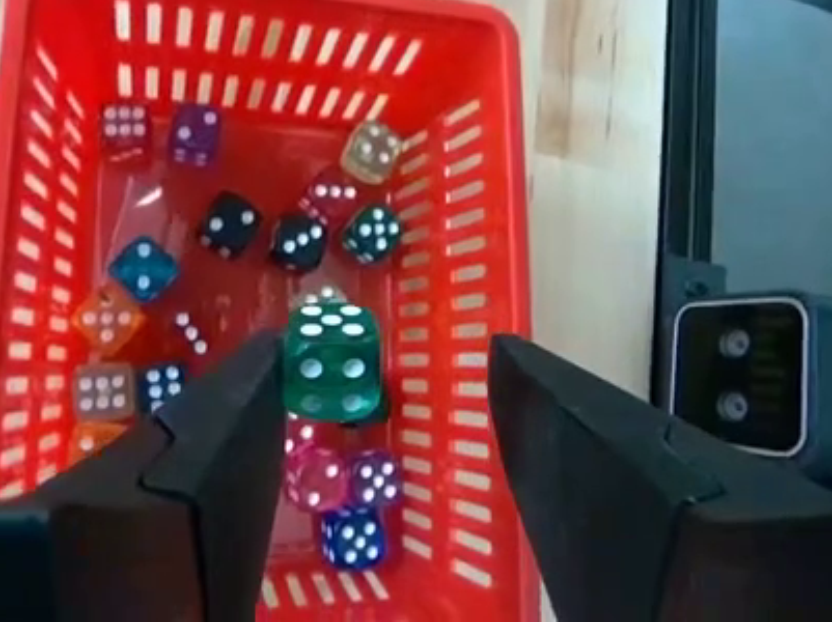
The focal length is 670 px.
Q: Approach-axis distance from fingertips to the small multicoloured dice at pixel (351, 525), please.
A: 45 mm
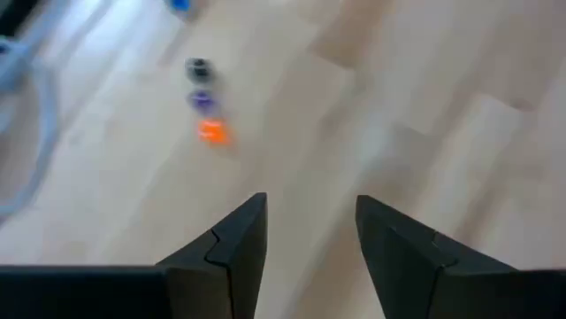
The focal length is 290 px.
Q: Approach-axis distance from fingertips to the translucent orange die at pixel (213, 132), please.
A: 120 mm
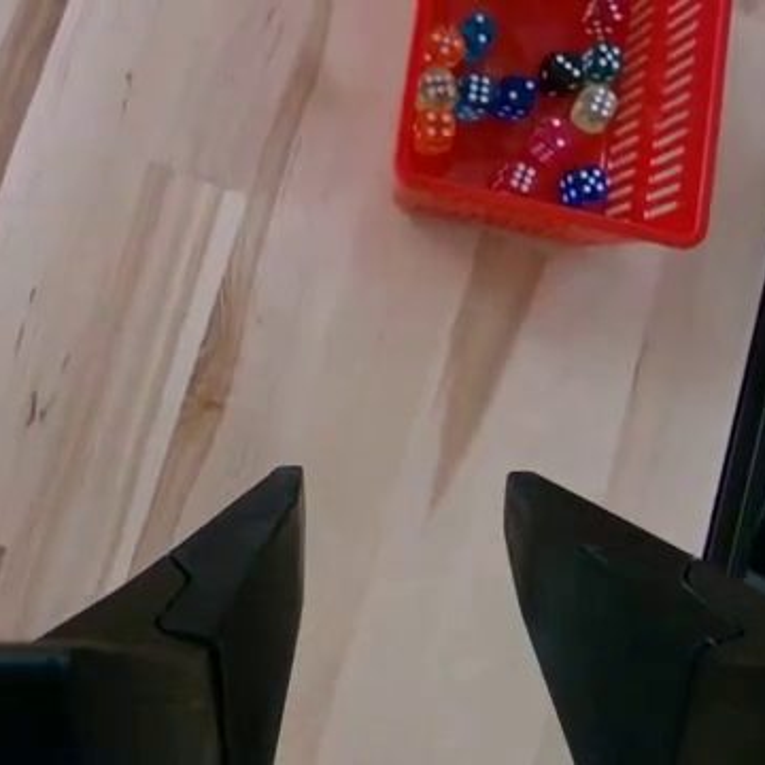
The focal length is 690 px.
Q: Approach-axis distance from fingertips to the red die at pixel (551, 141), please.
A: 198 mm
